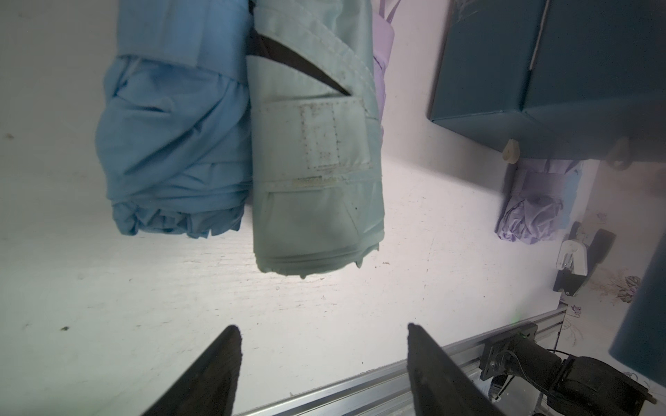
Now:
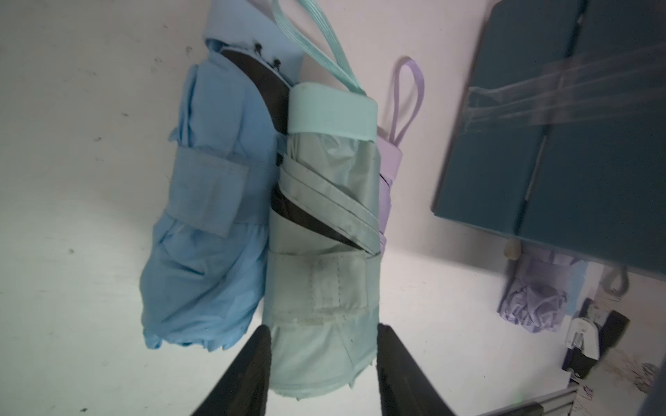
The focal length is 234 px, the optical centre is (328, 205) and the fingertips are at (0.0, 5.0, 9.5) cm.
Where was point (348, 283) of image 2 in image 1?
[347, 136]
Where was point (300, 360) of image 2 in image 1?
[300, 228]
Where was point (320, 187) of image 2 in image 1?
[304, 19]
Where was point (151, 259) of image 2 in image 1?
[104, 113]
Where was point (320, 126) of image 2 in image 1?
out of view
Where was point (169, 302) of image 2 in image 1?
[130, 148]
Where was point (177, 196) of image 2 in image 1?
[126, 28]
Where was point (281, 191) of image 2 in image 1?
[257, 32]
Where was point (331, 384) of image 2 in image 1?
[337, 256]
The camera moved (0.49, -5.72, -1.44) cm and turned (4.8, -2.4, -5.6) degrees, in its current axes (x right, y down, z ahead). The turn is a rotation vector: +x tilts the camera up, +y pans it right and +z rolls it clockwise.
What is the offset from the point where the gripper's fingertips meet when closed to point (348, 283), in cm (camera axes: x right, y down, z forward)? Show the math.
Same point in image 1: (347, 136)
Lens distortion: small
With the camera's turn undone = (347, 136) rotated by (-4.8, 2.4, 5.6) degrees = (362, 159)
Shift in y = 159 - 283 = -124 px
Pixels from centre = 159 - 205 = -46 px
Depth = (focal length × move down - pixels from centre × move ahead) / shift = (234 × (-5.72) - (-46) × (-1.44)) / (-124) = (-1338.48 - 66.24) / (-124) = -1404.72 / (-124) = 11.3 cm
Right of the camera ≈ 1.0 cm
Down from the camera ≈ 3.6 cm
Offset = (right, down, depth) - fingertips = (1.0, 3.6, 11.3) - (0.0, 5.0, 9.5) = (1.0, -1.4, 1.8) cm
Would the fingertips close on that exact spot? no
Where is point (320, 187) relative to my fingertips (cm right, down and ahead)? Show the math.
Same point in image 1: (304, 19)
Lens distortion: small
With the camera's turn undone = (304, 19) rotated by (-4.8, 2.4, 5.6) degrees = (331, 48)
Shift in y = 48 - 187 = -139 px
Pixels from centre = 48 - 205 = -157 px
Depth = (focal length × move down - pixels from centre × move ahead) / shift = (234 × (-5.72) - (-157) × (-1.44)) / (-139) = (-1338.48 - 226.08) / (-139) = -1564.56 / (-139) = 11.3 cm
Right of the camera = (x - centre x) × depth / focal length = (320 - 328) × 11.3 / 234 = -0.4 cm
Down from the camera = (y - centre y) × depth / focal length = (187 - 205) × 11.3 / 234 = -0.9 cm
Offset = (right, down, depth) - fingertips = (-0.4, -0.9, 11.3) - (0.0, 5.0, 9.5) = (-0.4, -5.9, 1.8) cm
Would the fingertips close on that exact spot? no
